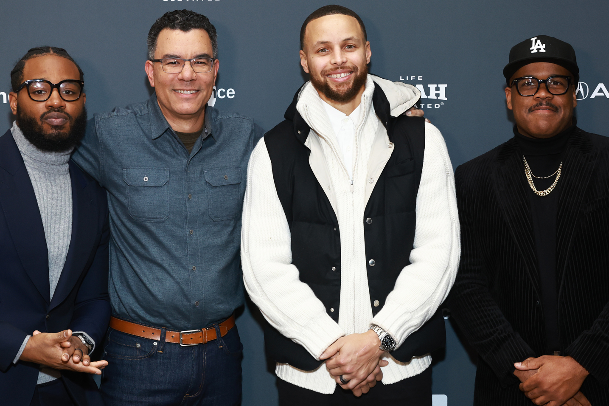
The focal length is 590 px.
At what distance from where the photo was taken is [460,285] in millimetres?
2193

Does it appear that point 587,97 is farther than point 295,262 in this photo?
Yes

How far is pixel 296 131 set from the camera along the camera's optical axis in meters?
2.11

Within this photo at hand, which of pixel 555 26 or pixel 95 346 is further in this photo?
pixel 555 26

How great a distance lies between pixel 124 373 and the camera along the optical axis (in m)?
2.13

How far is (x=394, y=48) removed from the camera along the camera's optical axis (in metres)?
2.69

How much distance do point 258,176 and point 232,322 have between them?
0.62 m

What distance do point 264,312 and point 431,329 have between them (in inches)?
23.3

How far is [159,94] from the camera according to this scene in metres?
2.20

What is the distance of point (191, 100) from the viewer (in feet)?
7.02

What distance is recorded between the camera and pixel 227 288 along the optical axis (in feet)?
7.24

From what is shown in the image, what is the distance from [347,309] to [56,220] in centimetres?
105

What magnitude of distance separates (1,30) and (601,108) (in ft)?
8.97

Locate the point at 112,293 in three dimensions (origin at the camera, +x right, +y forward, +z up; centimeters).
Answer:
(-74, 222, -34)

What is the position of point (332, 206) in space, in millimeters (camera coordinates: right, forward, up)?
(98, 2051, -11)

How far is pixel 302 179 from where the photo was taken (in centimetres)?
207

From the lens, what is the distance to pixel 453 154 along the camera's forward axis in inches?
108

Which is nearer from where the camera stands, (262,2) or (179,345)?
(179,345)

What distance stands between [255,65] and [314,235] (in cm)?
100

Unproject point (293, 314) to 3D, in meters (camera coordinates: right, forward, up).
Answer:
(-0.04, 1.96, -0.37)

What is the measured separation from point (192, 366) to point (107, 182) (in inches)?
29.7
